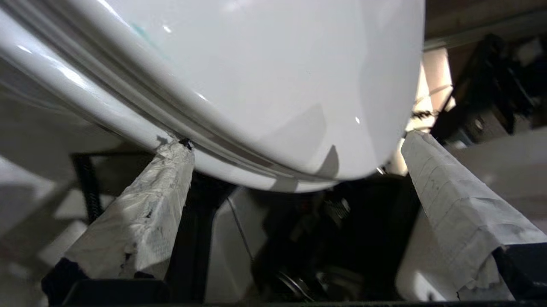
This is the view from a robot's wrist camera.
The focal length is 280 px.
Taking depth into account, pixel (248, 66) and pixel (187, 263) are 323mm apart.
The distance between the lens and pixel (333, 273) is 357mm.
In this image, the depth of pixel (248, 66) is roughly 112mm.
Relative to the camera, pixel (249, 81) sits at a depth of 113mm.
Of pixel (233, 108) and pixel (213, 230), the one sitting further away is pixel (213, 230).
